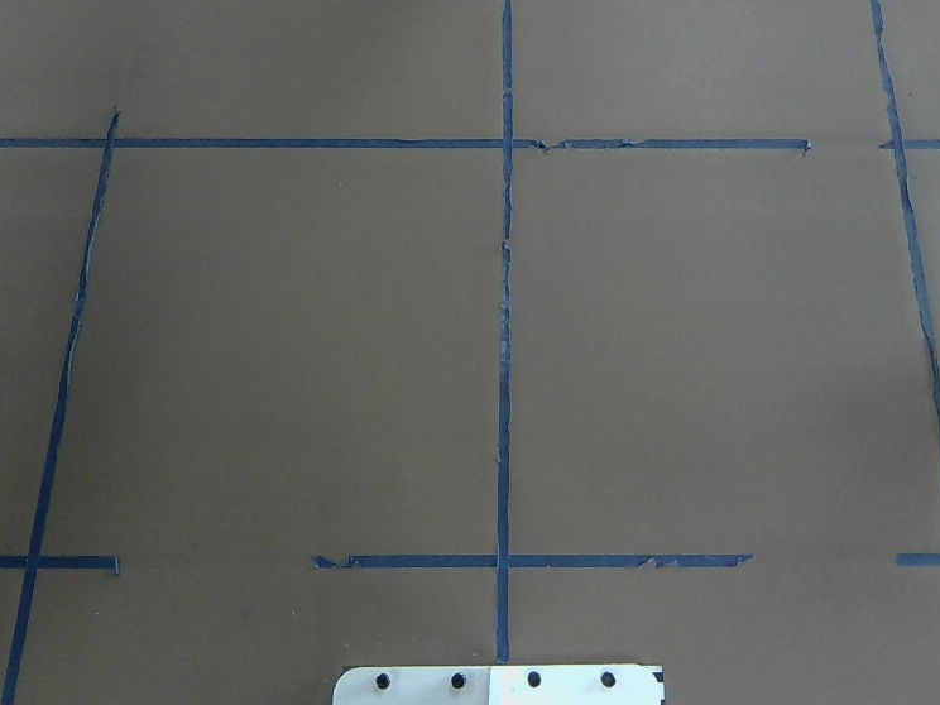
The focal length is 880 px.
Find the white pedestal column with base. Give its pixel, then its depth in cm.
(432, 684), 71.0 cm
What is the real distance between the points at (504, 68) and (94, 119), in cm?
42.2
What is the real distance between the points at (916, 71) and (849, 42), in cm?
7.5
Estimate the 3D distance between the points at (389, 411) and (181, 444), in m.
0.187
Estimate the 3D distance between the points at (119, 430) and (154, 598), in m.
0.150
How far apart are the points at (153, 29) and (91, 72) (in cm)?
7.8
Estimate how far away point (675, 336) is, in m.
0.827
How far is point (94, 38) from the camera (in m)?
0.936
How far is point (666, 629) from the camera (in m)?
0.736
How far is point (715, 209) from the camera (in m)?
0.875
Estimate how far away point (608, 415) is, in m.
0.798
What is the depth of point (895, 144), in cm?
89.9
